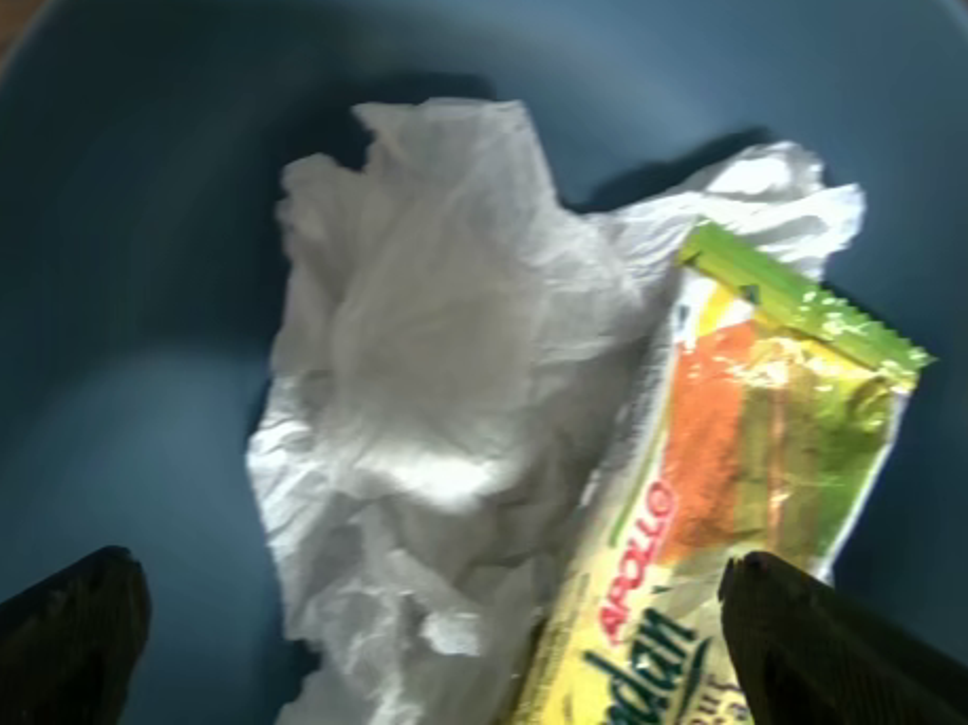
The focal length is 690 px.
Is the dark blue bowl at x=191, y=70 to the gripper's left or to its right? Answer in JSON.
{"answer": "left"}
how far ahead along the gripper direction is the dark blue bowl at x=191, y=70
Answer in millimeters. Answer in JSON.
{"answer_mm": 73}
